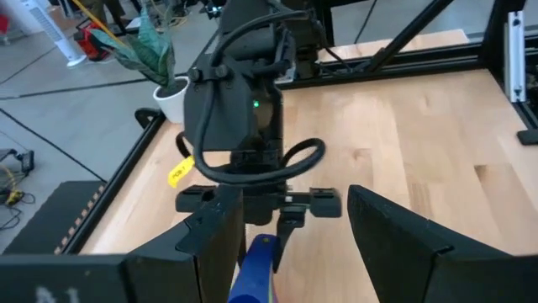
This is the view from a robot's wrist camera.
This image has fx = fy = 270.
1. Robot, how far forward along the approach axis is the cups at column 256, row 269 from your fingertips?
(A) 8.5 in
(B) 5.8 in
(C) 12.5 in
(B) 5.8 in
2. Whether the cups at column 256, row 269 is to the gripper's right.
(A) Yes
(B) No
(B) No
